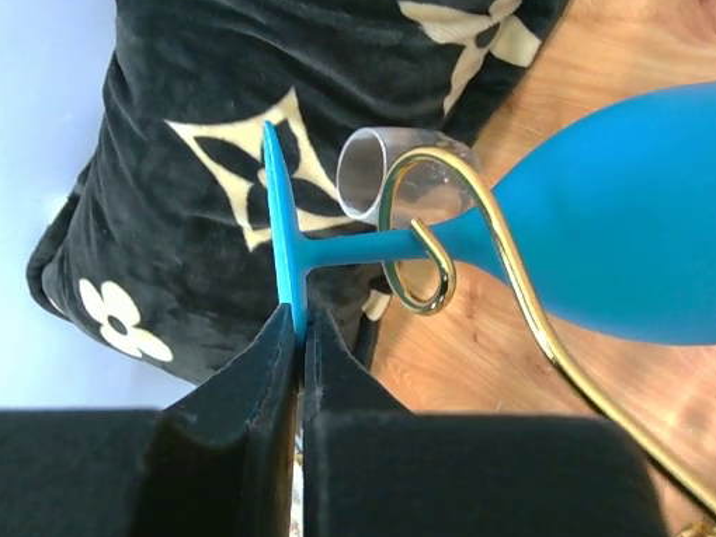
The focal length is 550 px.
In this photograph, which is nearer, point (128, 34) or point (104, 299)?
point (128, 34)

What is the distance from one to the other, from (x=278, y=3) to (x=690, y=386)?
1.206 ft

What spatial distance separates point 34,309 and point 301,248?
0.681 m

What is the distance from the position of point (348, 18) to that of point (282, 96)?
0.238ft

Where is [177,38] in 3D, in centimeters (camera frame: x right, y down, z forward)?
(-13.5, -17.2, 39.5)

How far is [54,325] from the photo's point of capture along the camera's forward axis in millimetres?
710

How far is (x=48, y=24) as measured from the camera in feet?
1.863

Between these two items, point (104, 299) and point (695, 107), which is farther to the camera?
point (104, 299)

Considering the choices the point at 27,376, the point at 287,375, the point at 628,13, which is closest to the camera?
the point at 287,375

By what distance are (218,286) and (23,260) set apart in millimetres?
331

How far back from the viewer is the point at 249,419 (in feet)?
0.250

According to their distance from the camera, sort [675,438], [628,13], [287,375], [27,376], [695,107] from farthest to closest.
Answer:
[27,376]
[628,13]
[675,438]
[695,107]
[287,375]

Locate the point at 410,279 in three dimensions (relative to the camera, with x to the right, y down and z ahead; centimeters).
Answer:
(5.5, 1.2, 57.9)

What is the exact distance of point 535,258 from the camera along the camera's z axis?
15.3 centimetres

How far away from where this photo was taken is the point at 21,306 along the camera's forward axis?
677mm

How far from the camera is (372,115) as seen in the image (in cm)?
42.2

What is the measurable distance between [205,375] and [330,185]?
255 millimetres

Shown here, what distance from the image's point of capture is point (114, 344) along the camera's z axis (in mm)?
580

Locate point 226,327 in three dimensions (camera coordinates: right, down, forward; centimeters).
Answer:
(-12.6, 5.7, 52.2)

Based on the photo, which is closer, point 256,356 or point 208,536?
point 208,536

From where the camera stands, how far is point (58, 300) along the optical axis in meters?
0.612

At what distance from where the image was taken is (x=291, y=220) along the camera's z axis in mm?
147

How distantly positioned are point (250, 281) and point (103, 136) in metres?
0.195
